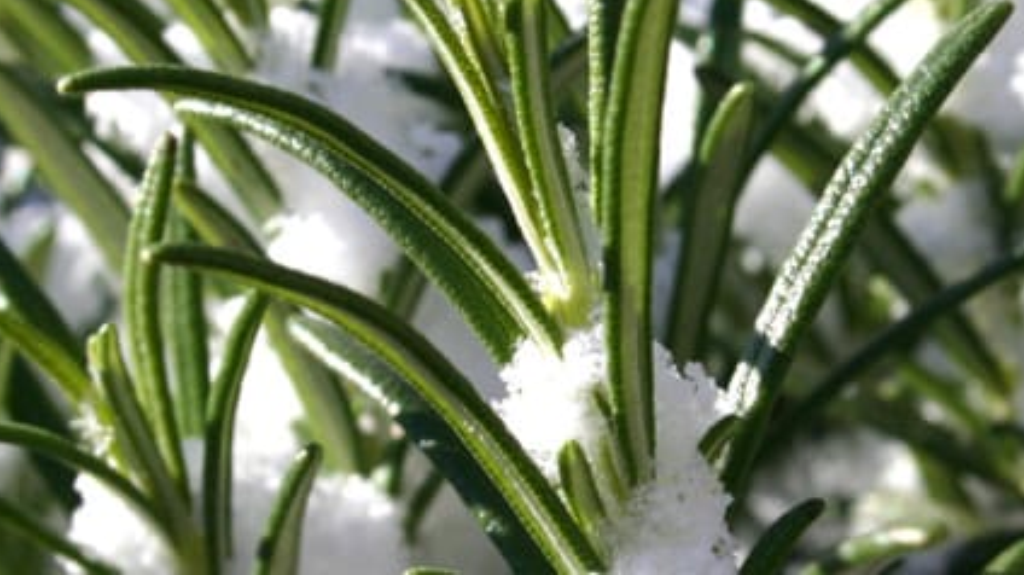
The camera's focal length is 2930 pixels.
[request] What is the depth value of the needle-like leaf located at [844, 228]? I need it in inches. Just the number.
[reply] 5.0
